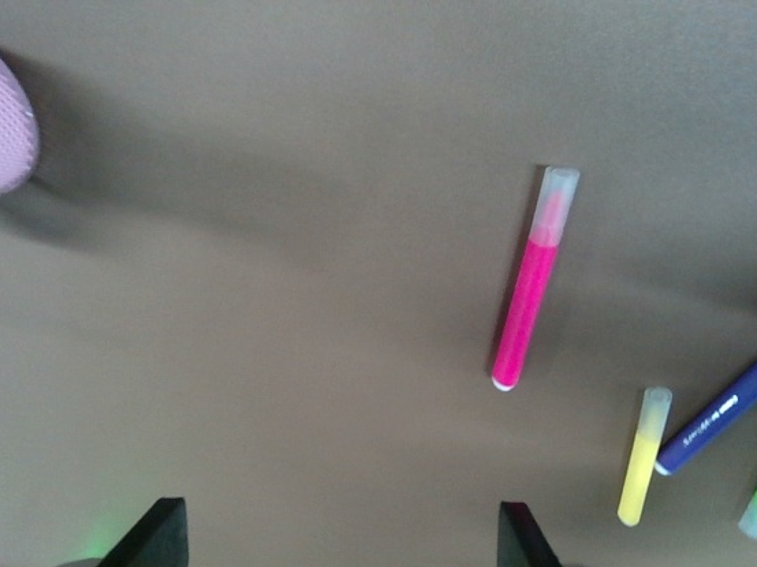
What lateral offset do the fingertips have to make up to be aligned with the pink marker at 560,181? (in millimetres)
95mm to the right
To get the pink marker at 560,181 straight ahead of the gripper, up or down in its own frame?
up
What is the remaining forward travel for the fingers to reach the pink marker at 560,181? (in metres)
roughly 0.088m
